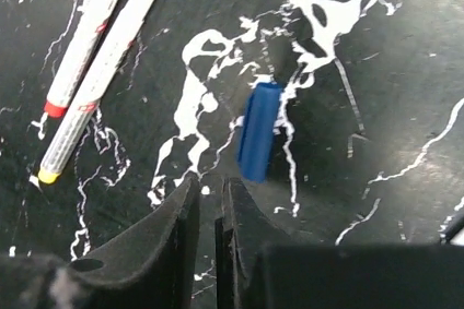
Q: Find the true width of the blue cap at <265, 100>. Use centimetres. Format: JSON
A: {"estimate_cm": 1.3}
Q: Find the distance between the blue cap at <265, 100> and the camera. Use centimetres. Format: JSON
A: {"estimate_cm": 17.3}
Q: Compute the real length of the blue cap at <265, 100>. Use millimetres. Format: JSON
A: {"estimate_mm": 41}
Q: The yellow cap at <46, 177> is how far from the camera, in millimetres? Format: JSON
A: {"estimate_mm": 215}
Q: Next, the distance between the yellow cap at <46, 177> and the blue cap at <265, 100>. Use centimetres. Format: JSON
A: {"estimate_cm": 12.0}
